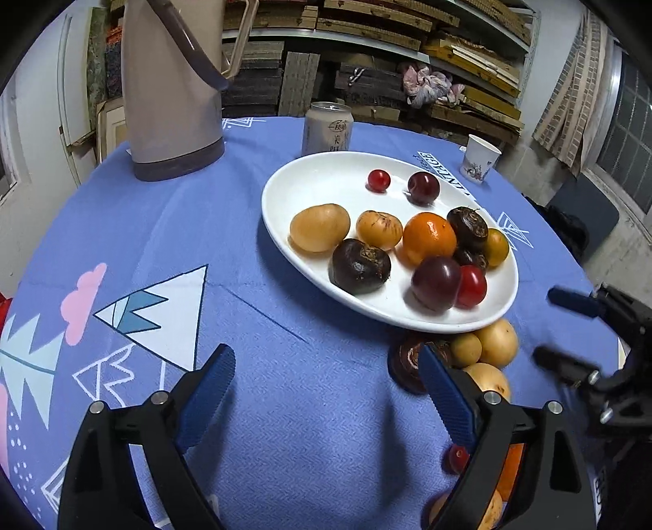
Which is farther away in this picture, pixel (538, 256) or pixel (304, 254)?

pixel (538, 256)

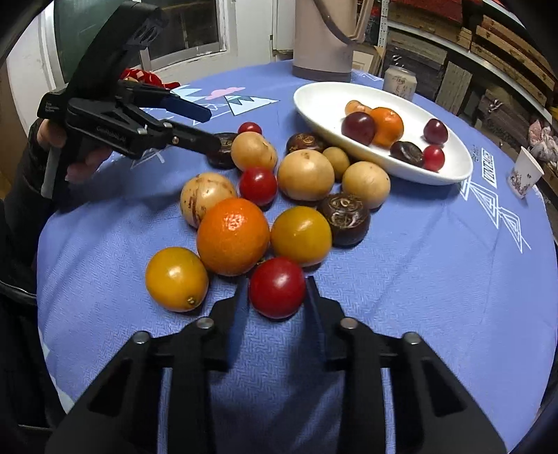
Which is farther away in this picture, pixel (368, 60) or pixel (201, 270)?

pixel (368, 60)

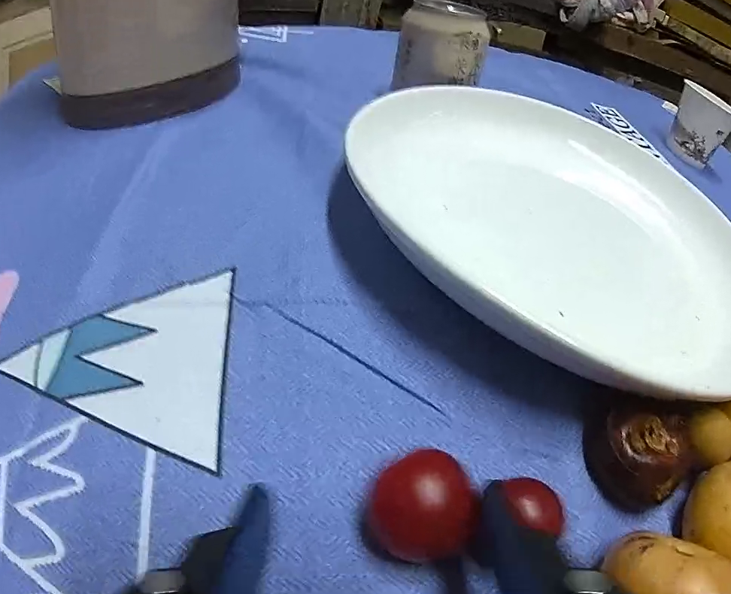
Which is farther away in this picture, pixel (546, 48) or pixel (80, 443)?

pixel (546, 48)

